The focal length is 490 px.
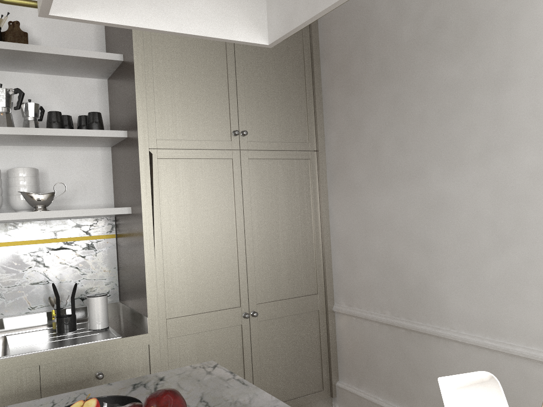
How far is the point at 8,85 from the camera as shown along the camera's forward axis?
8.01 ft

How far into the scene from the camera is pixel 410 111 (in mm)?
2203

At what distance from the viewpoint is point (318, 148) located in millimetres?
2732

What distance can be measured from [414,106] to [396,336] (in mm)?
1075

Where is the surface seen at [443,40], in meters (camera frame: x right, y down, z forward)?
(0.71, -0.67, 2.03)

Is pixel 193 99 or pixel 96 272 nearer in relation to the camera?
pixel 193 99

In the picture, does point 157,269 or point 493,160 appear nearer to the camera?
point 493,160

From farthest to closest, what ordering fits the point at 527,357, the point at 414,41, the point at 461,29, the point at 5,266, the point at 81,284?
the point at 81,284 → the point at 5,266 → the point at 414,41 → the point at 461,29 → the point at 527,357

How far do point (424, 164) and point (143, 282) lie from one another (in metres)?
1.37

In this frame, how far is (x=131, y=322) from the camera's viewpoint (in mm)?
2459

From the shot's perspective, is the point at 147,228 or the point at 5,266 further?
the point at 5,266

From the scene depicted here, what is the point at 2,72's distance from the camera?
2.43 metres

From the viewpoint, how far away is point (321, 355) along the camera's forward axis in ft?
8.90

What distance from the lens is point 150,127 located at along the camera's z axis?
2.28 meters

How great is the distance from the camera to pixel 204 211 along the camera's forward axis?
2403 millimetres

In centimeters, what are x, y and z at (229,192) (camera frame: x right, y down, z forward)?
(-21, -6, 248)

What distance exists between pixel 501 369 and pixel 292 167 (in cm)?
138

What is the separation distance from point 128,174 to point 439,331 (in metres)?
1.60

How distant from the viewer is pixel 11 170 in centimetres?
231

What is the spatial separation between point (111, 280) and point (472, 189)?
186 centimetres

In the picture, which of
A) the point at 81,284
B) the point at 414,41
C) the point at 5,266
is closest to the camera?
the point at 414,41

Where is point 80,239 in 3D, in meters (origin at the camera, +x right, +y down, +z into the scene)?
(-1.00, 0.19, 2.57)

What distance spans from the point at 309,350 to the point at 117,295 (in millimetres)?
1086
